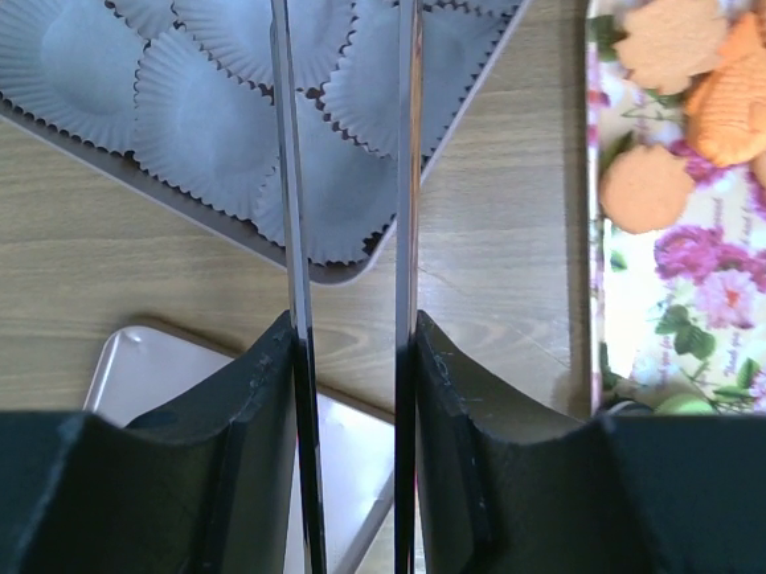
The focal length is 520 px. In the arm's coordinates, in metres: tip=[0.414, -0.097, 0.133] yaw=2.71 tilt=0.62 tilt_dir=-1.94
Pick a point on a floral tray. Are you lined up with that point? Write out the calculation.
Floral tray: at (684, 326)
Spot straight below the gripper: (364, 261)
Gap right in the image ≈ 0.165 m
Gap up in the image ≈ -0.047 m
Image right, in the arm's axes = (cos(yaw), sin(yaw)) = (cos(2.71), sin(2.71)) = (-0.908, 0.418)
Image up, in the arm's axes = (-sin(yaw), cos(yaw)) = (-0.418, -0.908)
Move = gap right × image right + gap up × image up = 0.165 × (-0.908, 0.418) + (-0.047) × (-0.418, -0.908) = (-0.130, 0.112) m
New position = tip + move = (0.414, -0.097) + (-0.130, 0.112) = (0.284, 0.015) m
Length of the move = √((-0.130)² + 0.112²) = 0.172 m
Lined up (within 0.02 m)? 0.172 ≥ 0.02, so no
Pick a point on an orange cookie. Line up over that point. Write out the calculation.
Orange cookie: at (676, 32)
Spot straight below the gripper: (364, 261)
Gap right in the image ≈ 0.130 m
Gap up in the image ≈ 0.092 m
Image right, in the arm's axes = (cos(yaw), sin(yaw)) = (cos(2.71), sin(2.71)) = (-0.908, 0.418)
Image up, in the arm's axes = (-sin(yaw), cos(yaw)) = (-0.418, -0.908)
Move = gap right × image right + gap up × image up = 0.130 × (-0.908, 0.418) + 0.092 × (-0.418, -0.908) = (-0.156, -0.029) m
New position = tip + move = (0.414, -0.097) + (-0.156, -0.029) = (0.258, -0.126) m
Length of the move = √((-0.156)² + (-0.029)²) = 0.159 m
Lined up to begin with (within 0.02 m)? 0.159 ≥ 0.02, so no
